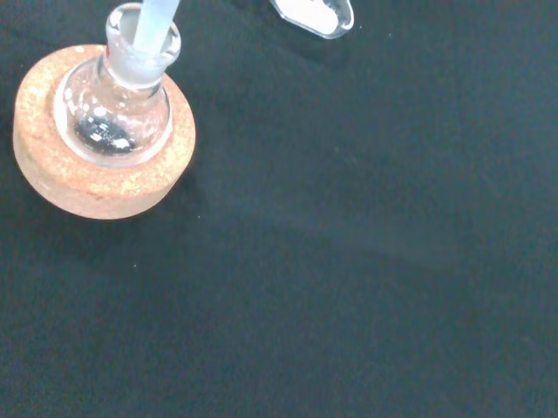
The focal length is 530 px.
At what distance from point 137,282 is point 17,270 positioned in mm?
50

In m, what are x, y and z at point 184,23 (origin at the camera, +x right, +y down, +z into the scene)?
(-0.057, -0.111, 0.317)

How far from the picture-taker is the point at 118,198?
9.16 inches

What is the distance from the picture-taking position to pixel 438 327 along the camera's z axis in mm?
326

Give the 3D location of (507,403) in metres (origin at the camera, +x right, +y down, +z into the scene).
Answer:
(0.139, 0.120, 0.331)

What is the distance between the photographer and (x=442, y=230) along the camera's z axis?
35.7 centimetres

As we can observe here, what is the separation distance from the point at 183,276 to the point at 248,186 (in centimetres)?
6.5

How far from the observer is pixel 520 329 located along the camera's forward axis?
0.36 meters

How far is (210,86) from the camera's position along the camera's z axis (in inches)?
12.19

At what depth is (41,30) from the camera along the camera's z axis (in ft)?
0.89

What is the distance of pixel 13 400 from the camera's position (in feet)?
0.70

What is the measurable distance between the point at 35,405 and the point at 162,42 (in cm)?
15.1

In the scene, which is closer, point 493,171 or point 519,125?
point 493,171

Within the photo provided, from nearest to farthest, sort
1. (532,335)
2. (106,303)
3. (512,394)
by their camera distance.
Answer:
(106,303) < (512,394) < (532,335)

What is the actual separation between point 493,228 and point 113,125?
10.88 inches

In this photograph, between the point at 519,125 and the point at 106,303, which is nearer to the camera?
the point at 106,303

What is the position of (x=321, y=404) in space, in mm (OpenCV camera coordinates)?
(20, 99, 273)

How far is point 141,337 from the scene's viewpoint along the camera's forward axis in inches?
9.58

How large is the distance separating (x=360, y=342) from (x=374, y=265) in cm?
4.8

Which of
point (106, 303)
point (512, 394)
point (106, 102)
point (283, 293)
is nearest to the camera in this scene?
point (106, 102)

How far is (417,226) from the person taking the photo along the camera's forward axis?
0.35 metres

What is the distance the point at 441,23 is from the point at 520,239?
187 millimetres
